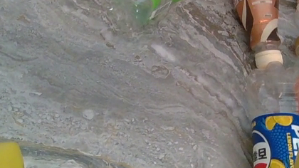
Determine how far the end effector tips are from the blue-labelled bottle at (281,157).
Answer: 206 millimeters.
